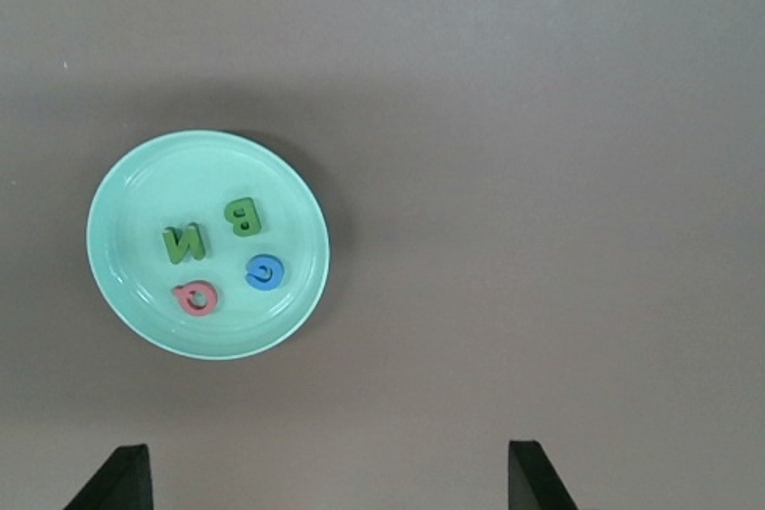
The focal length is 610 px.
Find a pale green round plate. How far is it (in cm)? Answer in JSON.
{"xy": [207, 233], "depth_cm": 51.3}
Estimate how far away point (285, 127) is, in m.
0.49
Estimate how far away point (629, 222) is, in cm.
51.3
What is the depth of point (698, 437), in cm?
57.7
